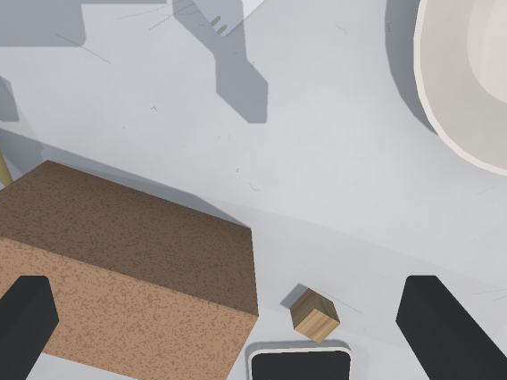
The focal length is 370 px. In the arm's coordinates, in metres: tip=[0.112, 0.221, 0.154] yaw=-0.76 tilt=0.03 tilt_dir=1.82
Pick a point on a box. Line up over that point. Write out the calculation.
Box: at (112, 276)
Spot straight below the gripper: (230, 173)
Offset right in the picture: about -0.046 m
Offset up in the picture: about -0.015 m
Picture right, in the arm's axes = (cos(yaw), sin(yaw)) = (cos(-0.76), sin(-0.76)) = (0.725, -0.689)
Picture up, in the arm's axes = (-sin(yaw), cos(yaw)) = (0.689, 0.725)
Move = offset right * picture right + offset up * picture up = -0.046 * (0.725, -0.689) + (-0.015) * (0.689, 0.725) = (-0.044, 0.021) m
Goal = tip + move = (0.112, 0.221) + (-0.044, 0.021) = (0.068, 0.242) m
Distance to move = sqrt((-0.044)^2 + 0.021^2) = 0.049 m
Lined up before the move (within 0.02 m)? 0.049 >= 0.02, so no
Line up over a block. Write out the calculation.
Block: at (314, 316)
Spot straight below the gripper: (230, 173)
Offset right in the picture: about 0.052 m
Offset up in the picture: about -0.087 m
Picture right, in the arm's axes = (cos(yaw), sin(yaw)) = (cos(-0.76), sin(-0.76)) = (0.725, -0.689)
Picture up, in the arm's axes = (-sin(yaw), cos(yaw)) = (0.689, 0.725)
Move = offset right * picture right + offset up * picture up = 0.052 * (0.725, -0.689) + (-0.087) * (0.689, 0.725) = (-0.022, -0.099) m
Goal = tip + move = (0.112, 0.221) + (-0.022, -0.099) = (0.090, 0.122) m
Distance to move = sqrt((-0.022)^2 + (-0.099)^2) = 0.101 m
Lined up before the move (within 0.02 m)? 0.101 >= 0.02, so no
